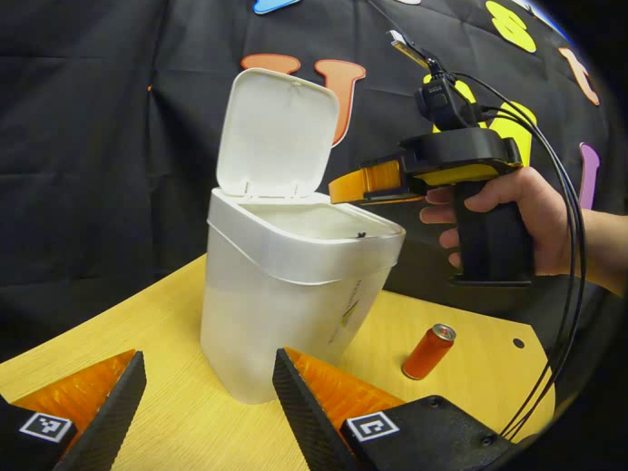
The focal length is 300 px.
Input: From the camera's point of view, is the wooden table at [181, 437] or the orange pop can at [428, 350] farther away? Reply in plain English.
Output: Checking the orange pop can at [428, 350] against the wooden table at [181, 437], the farther from the camera turns out to be the orange pop can.
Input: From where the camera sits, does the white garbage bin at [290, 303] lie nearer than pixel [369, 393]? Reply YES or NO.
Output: NO
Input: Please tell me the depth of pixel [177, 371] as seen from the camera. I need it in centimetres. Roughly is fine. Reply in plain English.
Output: The depth at pixel [177, 371] is 33 centimetres.
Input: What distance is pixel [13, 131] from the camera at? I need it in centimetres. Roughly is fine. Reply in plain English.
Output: Pixel [13, 131] has a depth from the camera of 35 centimetres.
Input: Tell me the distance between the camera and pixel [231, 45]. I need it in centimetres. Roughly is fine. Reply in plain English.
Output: Pixel [231, 45] sits 60 centimetres from the camera.
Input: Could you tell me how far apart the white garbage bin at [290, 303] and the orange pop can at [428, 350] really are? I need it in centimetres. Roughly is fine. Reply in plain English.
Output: The direct distance between the white garbage bin at [290, 303] and the orange pop can at [428, 350] works out to 32 centimetres.
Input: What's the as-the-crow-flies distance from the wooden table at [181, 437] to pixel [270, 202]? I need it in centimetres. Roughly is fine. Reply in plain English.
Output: The distance separating the wooden table at [181, 437] and pixel [270, 202] is roughly 37 centimetres.
